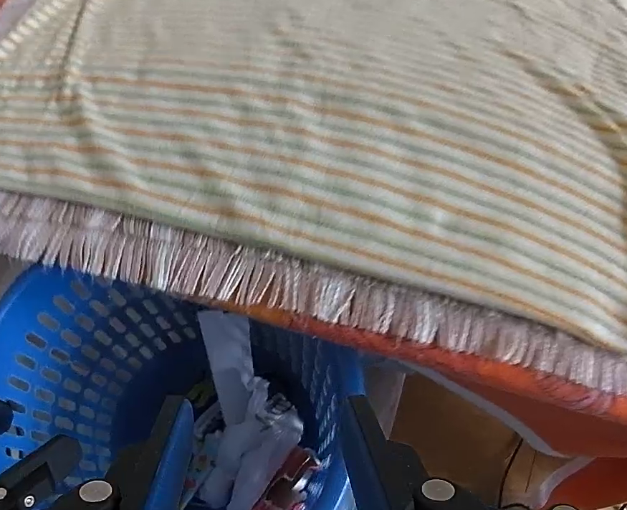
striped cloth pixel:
(312, 105)
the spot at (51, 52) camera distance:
0.257 m
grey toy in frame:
N
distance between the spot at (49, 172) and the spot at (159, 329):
0.217 m
